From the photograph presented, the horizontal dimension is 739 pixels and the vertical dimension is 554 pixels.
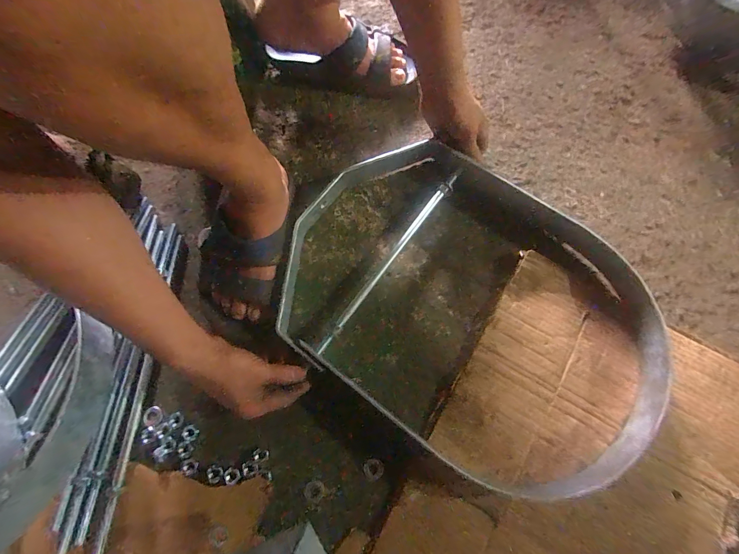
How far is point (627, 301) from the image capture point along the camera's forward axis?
1.509 ft

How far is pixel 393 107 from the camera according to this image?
0.57 metres

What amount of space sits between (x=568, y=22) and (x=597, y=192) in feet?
1.17

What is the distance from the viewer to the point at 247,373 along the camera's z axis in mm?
396

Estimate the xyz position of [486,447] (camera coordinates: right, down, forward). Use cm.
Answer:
(15.0, 21.8, 42.2)

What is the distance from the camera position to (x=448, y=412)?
0.44m

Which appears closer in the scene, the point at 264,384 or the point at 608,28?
the point at 264,384

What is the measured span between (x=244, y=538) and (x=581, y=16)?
1020 millimetres

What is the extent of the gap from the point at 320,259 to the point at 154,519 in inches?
15.78

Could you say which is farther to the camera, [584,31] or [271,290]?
[584,31]

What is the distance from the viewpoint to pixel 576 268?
0.49m

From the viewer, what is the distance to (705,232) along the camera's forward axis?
1.736 ft

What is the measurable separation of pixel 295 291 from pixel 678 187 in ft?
2.09

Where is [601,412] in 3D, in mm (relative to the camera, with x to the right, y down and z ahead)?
(306, 179, 434)

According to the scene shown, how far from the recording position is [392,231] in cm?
52.0

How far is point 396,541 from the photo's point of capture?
1.318ft

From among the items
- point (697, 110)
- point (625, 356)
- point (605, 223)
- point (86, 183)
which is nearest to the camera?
point (86, 183)

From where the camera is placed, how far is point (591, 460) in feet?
1.35

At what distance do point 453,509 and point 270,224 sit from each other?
0.43m

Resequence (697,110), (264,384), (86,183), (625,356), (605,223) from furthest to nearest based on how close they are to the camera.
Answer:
(697,110)
(605,223)
(625,356)
(264,384)
(86,183)

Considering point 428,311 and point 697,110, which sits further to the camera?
point 697,110

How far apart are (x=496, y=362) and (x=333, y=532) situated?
296 mm

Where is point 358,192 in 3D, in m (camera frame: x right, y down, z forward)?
(-0.018, -0.138, 0.538)
